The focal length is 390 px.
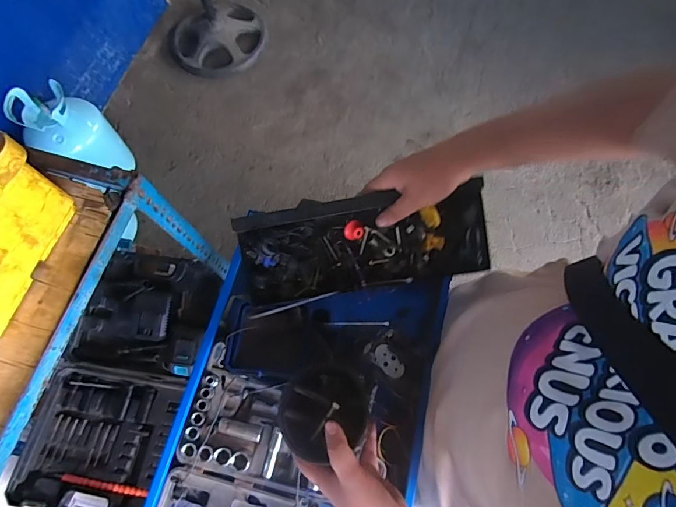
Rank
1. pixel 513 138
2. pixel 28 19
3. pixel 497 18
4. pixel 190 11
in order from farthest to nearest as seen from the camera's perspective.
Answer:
pixel 497 18
pixel 190 11
pixel 28 19
pixel 513 138

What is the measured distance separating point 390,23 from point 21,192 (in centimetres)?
175.3

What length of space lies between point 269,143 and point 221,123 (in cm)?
20.4

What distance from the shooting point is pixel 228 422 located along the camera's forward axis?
0.566m

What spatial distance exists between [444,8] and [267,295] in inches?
73.45

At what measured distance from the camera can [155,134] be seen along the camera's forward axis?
1499 millimetres

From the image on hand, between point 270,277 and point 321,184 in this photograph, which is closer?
point 270,277

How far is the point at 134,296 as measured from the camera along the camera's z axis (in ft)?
3.103

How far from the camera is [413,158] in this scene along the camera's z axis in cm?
44.1

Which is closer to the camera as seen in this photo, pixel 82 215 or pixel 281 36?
pixel 82 215

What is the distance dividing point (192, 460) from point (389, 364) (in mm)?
306

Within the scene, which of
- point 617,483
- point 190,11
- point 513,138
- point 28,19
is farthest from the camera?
point 190,11

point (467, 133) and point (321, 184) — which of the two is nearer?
point (467, 133)

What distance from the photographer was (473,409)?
1.059 feet

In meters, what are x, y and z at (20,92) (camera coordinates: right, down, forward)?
(-0.894, -0.452, 1.110)

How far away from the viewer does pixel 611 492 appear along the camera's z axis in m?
0.187

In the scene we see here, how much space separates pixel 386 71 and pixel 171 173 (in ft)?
3.154

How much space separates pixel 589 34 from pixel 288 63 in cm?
148.3

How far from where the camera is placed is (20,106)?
1123mm

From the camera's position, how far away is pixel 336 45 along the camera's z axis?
166.8cm

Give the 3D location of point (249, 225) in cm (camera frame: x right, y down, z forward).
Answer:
(-10.7, -3.3, 47.7)

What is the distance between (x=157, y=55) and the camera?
167.2cm

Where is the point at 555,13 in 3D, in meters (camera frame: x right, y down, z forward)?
(1.043, -1.152, 1.891)
